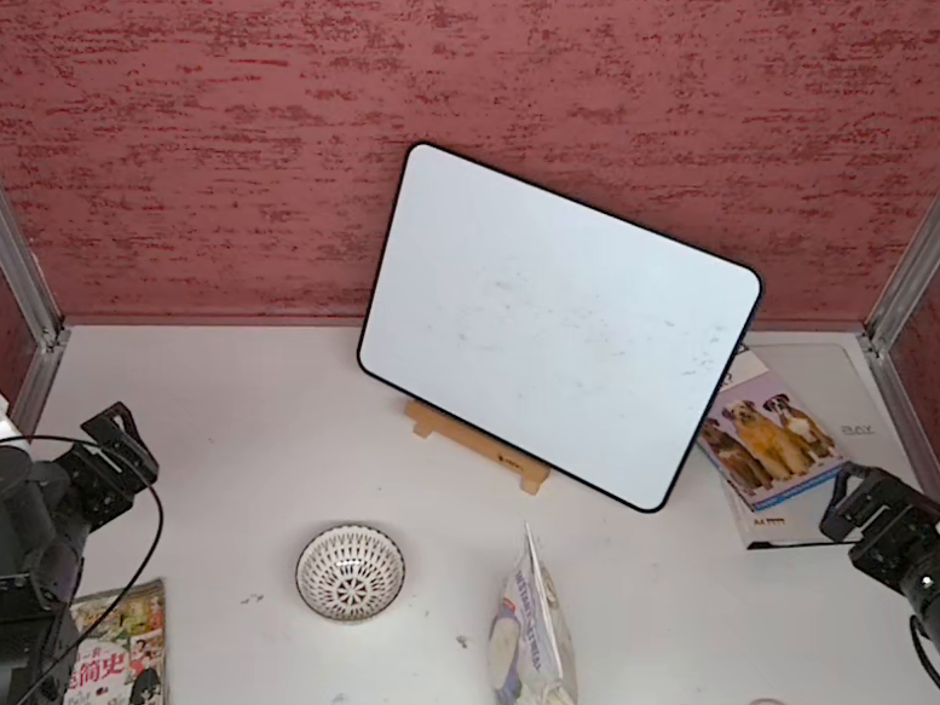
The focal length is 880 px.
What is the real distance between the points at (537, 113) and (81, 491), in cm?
66.6
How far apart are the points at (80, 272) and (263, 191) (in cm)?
30.1
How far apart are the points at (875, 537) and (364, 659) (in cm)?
51.3
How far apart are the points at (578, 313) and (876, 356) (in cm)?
56.8
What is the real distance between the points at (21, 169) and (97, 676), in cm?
61.7
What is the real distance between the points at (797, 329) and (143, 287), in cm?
93.4
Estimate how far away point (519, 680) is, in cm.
78.1
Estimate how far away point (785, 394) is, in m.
1.12
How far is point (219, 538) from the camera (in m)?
0.96
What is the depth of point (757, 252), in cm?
117.9
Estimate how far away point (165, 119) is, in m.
1.02
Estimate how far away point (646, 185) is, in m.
1.09
